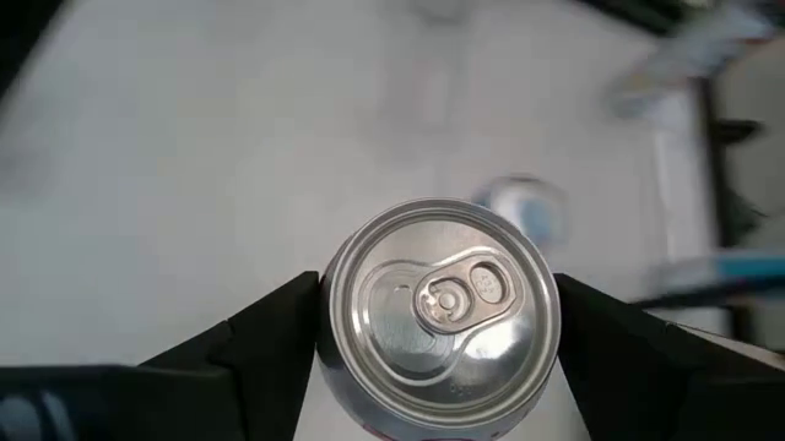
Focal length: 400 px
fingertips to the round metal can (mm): 21
